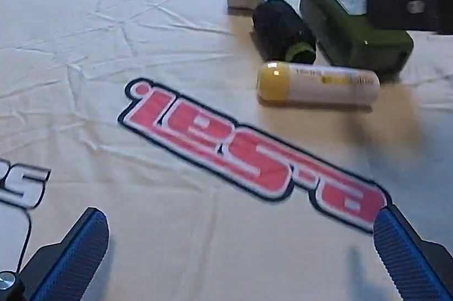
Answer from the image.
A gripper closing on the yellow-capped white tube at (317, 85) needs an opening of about 22 millimeters.
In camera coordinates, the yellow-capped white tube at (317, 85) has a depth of 171 millimeters.
